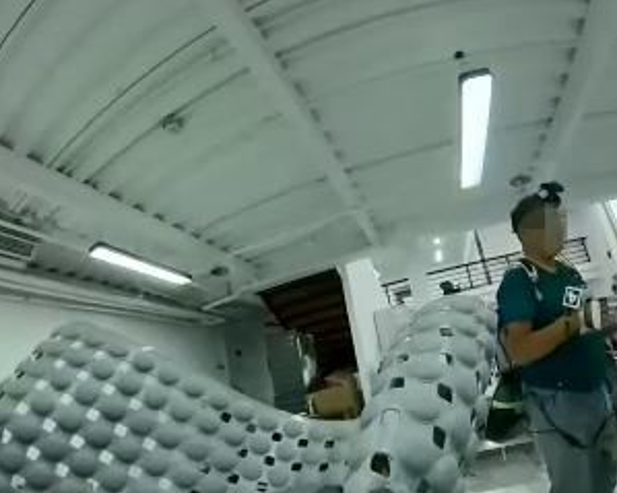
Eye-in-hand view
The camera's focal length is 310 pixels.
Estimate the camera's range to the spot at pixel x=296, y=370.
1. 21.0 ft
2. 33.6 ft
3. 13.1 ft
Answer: 3.
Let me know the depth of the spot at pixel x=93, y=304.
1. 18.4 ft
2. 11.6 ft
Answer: 2.
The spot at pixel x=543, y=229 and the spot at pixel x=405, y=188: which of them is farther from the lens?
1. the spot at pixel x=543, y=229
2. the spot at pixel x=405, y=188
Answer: 2.
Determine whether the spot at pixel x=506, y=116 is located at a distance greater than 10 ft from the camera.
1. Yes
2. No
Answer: 2.
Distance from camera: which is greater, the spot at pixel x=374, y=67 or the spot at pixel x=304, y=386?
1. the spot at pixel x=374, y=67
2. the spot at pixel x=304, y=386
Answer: 2.
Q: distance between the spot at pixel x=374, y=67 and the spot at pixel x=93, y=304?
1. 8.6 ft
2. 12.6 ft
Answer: 2.
